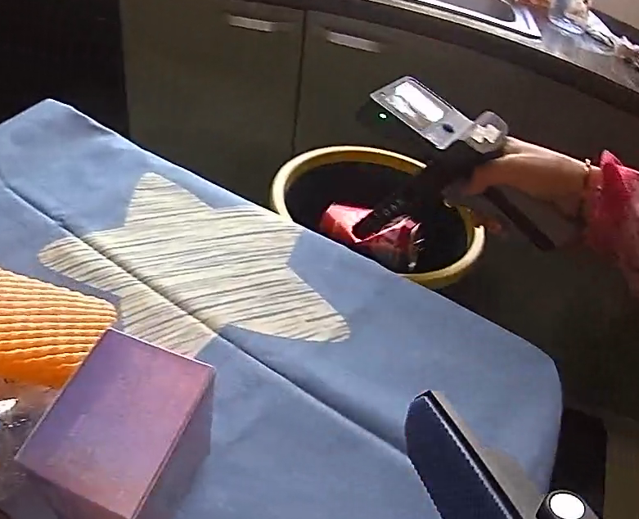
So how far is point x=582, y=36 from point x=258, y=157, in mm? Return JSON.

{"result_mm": 772}

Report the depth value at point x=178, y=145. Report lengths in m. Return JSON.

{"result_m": 1.066}

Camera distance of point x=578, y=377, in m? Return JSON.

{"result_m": 1.082}

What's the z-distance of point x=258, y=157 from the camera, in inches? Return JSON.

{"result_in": 40.1}

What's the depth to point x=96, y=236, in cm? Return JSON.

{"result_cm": 36.3}

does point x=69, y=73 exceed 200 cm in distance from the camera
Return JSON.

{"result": false}

